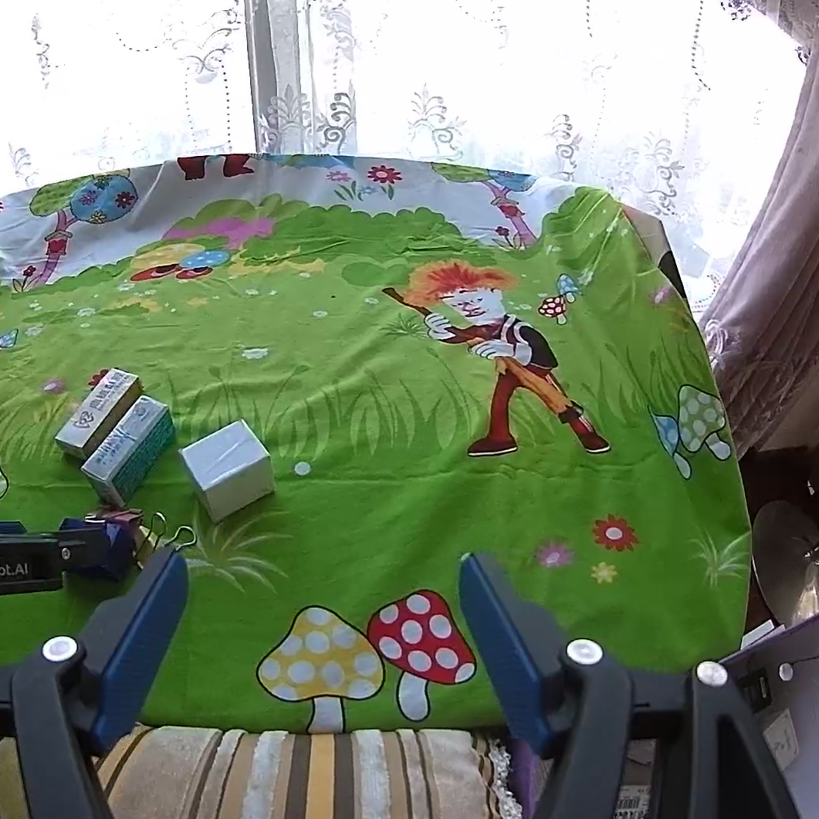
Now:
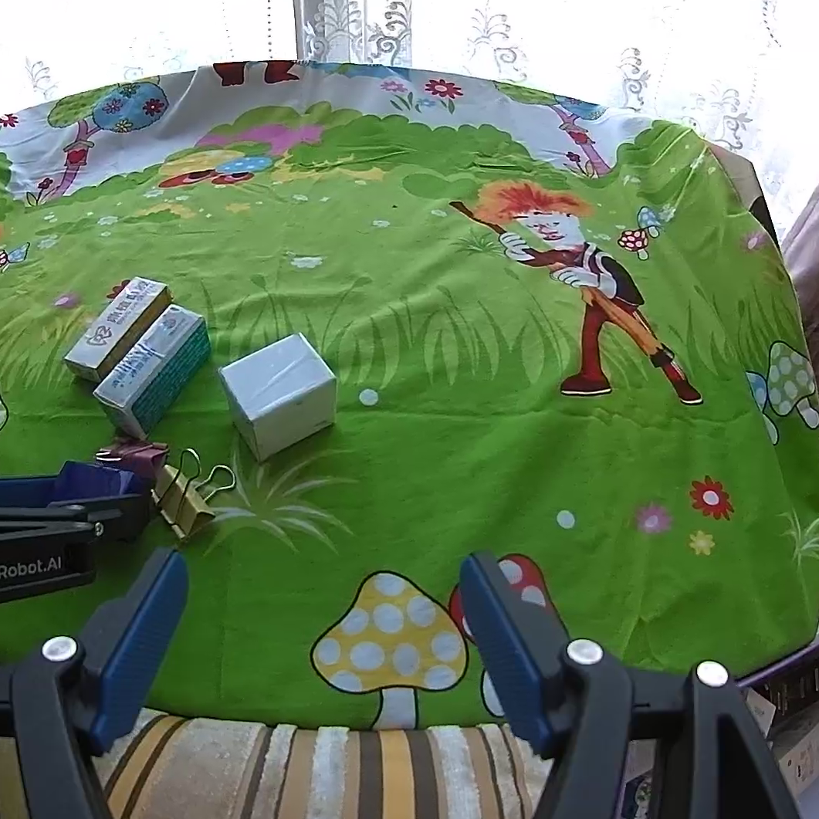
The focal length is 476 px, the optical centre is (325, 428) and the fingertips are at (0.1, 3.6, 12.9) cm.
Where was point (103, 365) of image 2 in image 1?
[88, 445]
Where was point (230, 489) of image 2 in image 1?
[191, 544]
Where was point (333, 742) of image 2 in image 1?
[273, 739]
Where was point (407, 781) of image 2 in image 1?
[330, 767]
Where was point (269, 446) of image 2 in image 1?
[221, 510]
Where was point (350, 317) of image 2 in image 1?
[289, 401]
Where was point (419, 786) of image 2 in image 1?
[339, 771]
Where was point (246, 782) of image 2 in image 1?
[201, 766]
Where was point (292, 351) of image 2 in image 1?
[236, 434]
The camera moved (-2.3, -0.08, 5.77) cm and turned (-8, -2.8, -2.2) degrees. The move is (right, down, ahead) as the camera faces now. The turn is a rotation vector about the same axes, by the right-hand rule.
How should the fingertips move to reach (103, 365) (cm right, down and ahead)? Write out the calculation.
Match in image 1: (88, 445)
Lens distortion: too large to triangulate
Estimated depth ~ 25.7 cm
Right of the camera ~ -13.0 cm
Down from the camera ~ -3.7 cm
Offset = (right, down, depth) - fingertips = (-13.0, -3.7, 25.7) - (0.1, 3.6, 12.9) = (-13.1, -7.3, 12.8) cm
Between the fingers? no
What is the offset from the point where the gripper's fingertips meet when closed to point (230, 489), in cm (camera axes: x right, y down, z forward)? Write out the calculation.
Match in image 1: (191, 544)
Lens distortion: too large to triangulate
Estimated depth ~ 22.7 cm
Right of the camera = (x - centre x) * depth / focal length = (230 - 325) * 22.7 / 476 = -4.5 cm
Down from the camera = (y - centre y) * depth / focal length = (489 - 428) * 22.7 / 476 = 2.9 cm
Offset = (right, down, depth) - fingertips = (-4.5, 2.9, 22.7) - (0.1, 3.6, 12.9) = (-4.6, -0.7, 9.8) cm
Between the fingers? no
